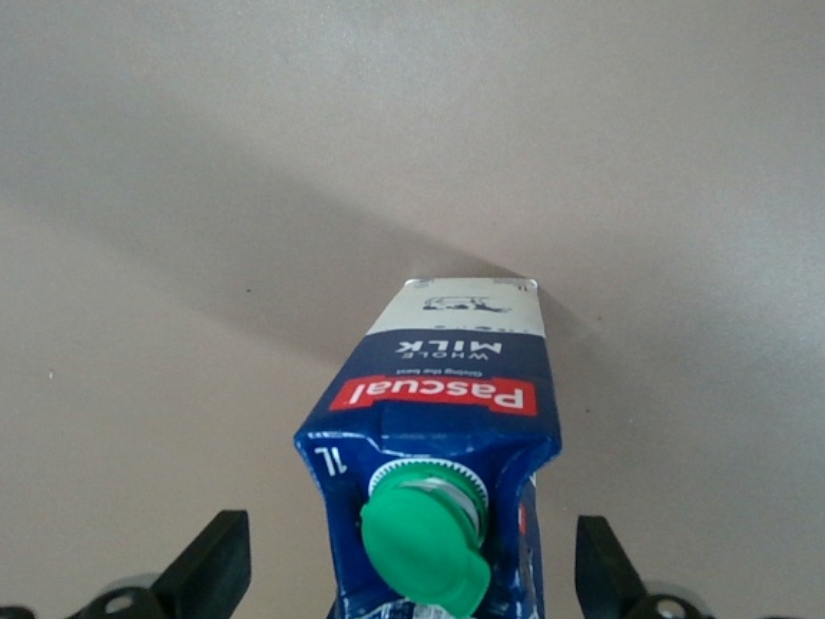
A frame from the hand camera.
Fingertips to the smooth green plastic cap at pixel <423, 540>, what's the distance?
around 1.5 inches
